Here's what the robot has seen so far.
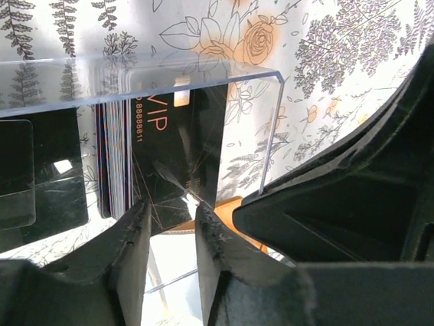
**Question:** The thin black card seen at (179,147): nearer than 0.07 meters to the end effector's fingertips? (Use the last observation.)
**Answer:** Yes.

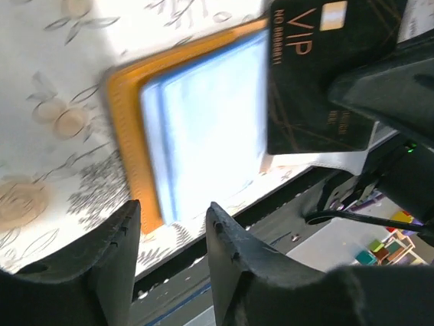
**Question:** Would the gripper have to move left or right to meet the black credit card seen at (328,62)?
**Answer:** Right.

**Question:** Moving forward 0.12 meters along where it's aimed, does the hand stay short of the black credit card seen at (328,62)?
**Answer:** No.

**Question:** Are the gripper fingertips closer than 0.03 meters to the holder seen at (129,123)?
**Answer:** No.

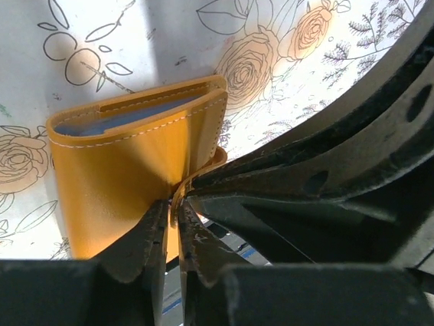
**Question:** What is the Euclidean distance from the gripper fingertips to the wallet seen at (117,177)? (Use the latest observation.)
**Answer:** 0.038 meters.

